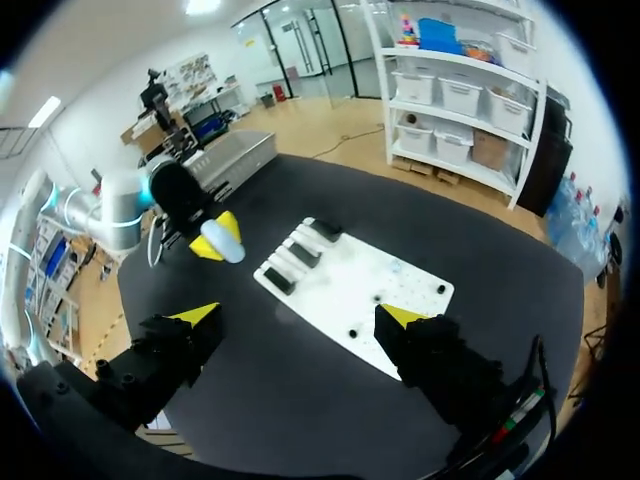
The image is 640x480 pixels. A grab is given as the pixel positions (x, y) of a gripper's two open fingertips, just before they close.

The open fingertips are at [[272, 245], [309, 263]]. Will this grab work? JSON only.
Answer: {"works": false, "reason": "finger_hits_object"}

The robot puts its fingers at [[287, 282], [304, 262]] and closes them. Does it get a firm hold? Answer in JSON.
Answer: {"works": false, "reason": "finger_hits_object"}

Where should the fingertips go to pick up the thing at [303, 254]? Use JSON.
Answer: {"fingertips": [[297, 267], [311, 247]]}

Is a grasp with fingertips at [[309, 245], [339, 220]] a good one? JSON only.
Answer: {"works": true}

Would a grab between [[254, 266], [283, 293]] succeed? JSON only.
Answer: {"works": false, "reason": "finger_hits_object"}

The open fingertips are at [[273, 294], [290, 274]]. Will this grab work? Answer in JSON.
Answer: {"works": true}

